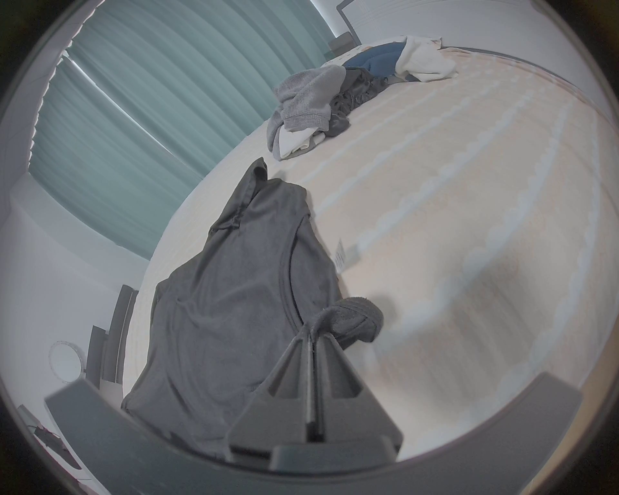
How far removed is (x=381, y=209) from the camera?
150mm

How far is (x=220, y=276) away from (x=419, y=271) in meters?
0.258

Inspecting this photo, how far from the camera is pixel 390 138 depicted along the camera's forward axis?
7.64 inches

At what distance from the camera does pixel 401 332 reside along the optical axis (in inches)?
3.75

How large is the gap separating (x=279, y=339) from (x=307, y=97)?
36.2 centimetres

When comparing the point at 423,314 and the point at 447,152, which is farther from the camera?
the point at 447,152

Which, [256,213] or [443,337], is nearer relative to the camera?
[443,337]

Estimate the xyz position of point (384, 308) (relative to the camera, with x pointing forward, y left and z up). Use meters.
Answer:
(0.110, -0.054, -0.044)

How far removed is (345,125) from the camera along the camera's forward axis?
26.2cm

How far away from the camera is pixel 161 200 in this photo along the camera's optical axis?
137.9cm

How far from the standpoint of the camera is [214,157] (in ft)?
4.240

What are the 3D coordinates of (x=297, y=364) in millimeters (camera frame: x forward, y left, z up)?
(64, 5, -51)

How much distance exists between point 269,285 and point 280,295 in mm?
22

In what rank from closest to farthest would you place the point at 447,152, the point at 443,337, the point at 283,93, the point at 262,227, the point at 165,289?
1. the point at 443,337
2. the point at 447,152
3. the point at 262,227
4. the point at 283,93
5. the point at 165,289

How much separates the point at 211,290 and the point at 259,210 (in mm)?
147

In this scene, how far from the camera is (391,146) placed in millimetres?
184

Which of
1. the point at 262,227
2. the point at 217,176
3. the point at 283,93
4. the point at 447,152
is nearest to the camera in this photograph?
the point at 447,152

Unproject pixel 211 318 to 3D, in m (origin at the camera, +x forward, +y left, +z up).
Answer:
(0.204, 0.137, -0.100)

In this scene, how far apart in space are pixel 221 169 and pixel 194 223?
48.0 cm

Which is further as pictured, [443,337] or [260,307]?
[260,307]

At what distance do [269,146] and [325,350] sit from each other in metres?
0.456

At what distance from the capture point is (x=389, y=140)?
191mm

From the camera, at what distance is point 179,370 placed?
7.35 inches
